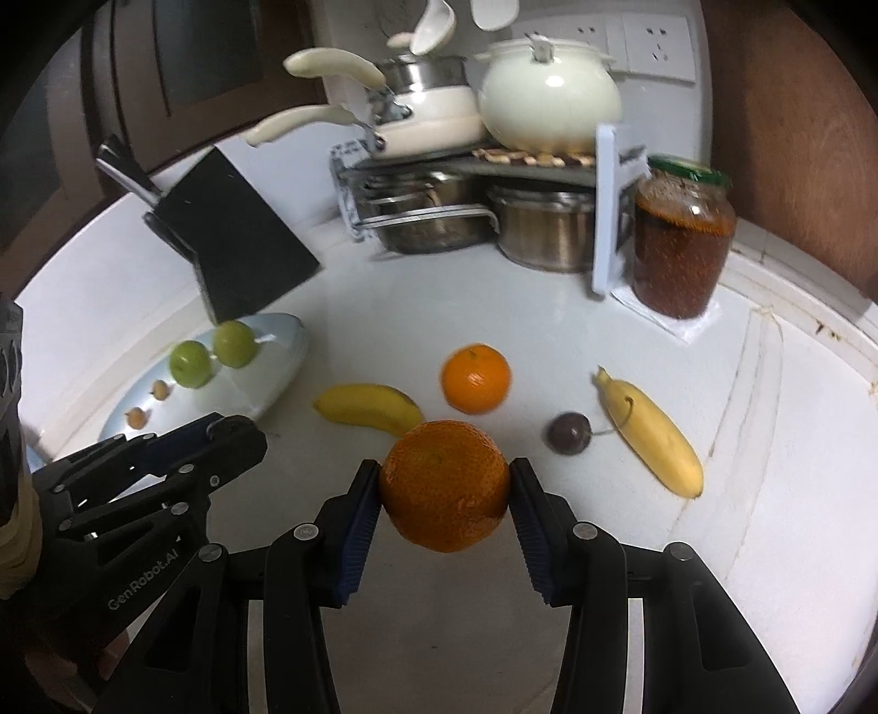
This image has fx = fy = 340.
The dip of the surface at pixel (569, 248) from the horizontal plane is 88 degrees.
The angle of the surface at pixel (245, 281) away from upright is 2 degrees.
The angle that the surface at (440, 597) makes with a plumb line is 90 degrees.
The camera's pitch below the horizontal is 40 degrees.
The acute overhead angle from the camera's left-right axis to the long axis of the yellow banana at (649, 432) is 68 degrees.
